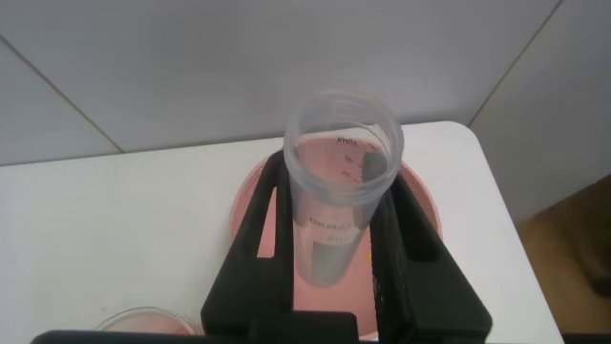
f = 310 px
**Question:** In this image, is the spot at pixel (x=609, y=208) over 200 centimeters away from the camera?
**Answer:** nope

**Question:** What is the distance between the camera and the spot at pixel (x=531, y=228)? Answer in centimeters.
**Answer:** 99

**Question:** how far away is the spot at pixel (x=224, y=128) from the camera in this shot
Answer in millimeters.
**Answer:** 321

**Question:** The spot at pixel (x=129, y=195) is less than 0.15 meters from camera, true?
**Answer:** nope

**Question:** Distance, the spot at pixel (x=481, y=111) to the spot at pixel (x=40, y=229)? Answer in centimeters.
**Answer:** 48

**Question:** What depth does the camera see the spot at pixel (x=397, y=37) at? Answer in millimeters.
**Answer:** 244

